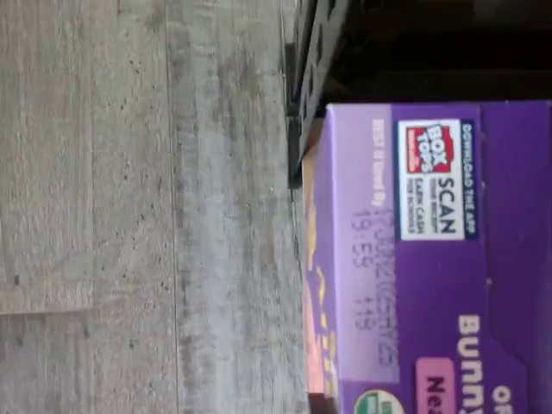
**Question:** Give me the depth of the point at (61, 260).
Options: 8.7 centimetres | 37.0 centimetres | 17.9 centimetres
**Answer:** 37.0 centimetres

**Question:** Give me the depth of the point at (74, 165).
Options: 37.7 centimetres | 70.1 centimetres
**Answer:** 37.7 centimetres

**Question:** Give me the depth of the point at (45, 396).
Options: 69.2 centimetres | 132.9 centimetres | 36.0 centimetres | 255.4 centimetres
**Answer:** 36.0 centimetres

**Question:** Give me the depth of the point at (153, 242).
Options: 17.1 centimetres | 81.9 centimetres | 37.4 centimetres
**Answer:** 37.4 centimetres

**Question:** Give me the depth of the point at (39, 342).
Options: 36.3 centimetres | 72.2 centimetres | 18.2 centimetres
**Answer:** 36.3 centimetres

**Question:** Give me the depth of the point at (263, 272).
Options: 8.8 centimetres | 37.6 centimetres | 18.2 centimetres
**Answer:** 37.6 centimetres

